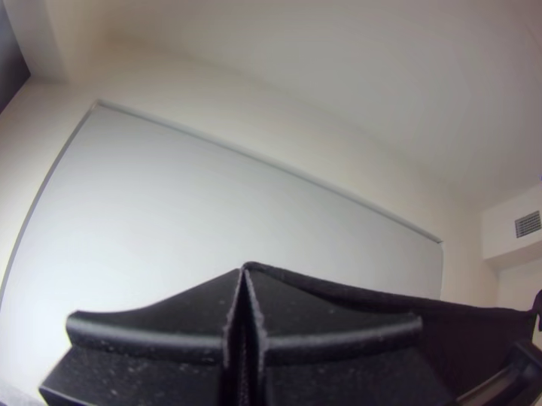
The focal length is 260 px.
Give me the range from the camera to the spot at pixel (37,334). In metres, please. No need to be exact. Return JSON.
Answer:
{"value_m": 0.51}
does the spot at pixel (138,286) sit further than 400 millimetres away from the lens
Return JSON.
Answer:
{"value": true}
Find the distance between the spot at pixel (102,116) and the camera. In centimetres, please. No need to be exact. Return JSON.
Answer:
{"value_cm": 86}
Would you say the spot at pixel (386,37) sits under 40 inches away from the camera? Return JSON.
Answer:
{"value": true}
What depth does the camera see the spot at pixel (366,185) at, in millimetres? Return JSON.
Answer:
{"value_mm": 1071}
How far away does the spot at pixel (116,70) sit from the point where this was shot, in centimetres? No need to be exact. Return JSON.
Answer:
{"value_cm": 90}
